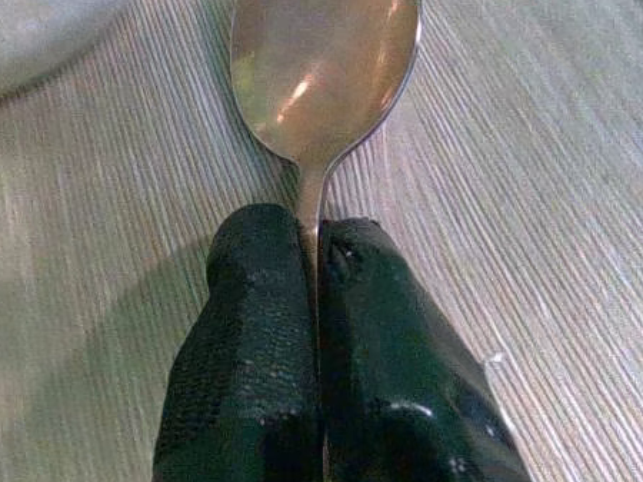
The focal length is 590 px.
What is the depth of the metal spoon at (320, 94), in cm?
11.4
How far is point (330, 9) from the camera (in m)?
0.112
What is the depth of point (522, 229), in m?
0.114
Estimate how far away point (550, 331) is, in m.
0.108
